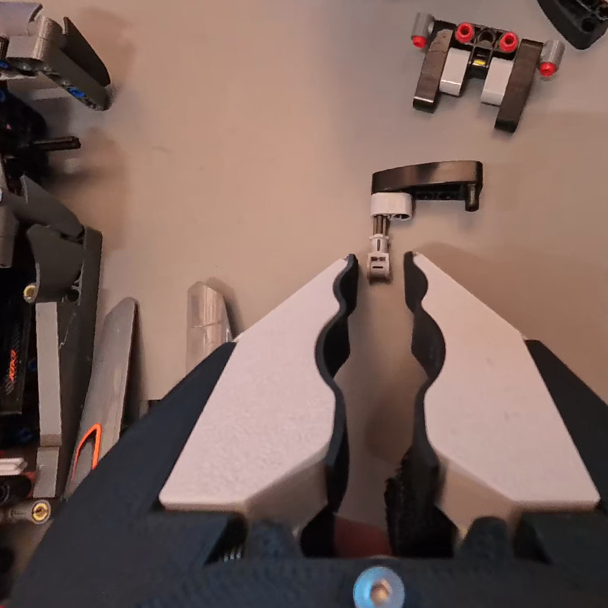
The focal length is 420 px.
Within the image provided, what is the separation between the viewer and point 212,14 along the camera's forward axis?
0.620 feet

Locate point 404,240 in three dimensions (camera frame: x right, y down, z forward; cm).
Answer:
(3.9, -2.4, 15.2)

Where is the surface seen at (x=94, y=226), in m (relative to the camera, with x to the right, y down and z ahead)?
(-0.079, -0.031, 0.185)

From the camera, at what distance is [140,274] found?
0.176 m

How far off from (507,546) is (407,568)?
0.015 m

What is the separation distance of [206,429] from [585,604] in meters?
0.061

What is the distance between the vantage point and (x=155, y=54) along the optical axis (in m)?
0.192

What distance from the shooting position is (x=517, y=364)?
8.1 centimetres

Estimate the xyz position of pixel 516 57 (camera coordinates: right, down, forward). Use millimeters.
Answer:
(77, -89, 139)

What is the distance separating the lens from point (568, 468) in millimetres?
60

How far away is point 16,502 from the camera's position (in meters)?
0.158

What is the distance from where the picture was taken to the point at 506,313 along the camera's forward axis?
0.138 metres

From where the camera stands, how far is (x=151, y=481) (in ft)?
0.234

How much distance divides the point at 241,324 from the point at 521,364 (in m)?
0.106

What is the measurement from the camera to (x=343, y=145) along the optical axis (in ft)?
0.539
